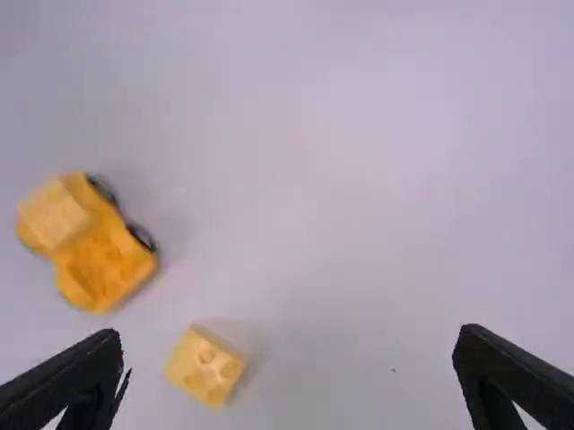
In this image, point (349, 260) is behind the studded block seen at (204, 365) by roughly 3.4 cm.
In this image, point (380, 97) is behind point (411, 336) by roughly 4.2 cm.
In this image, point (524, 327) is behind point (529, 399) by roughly 17.3 cm.
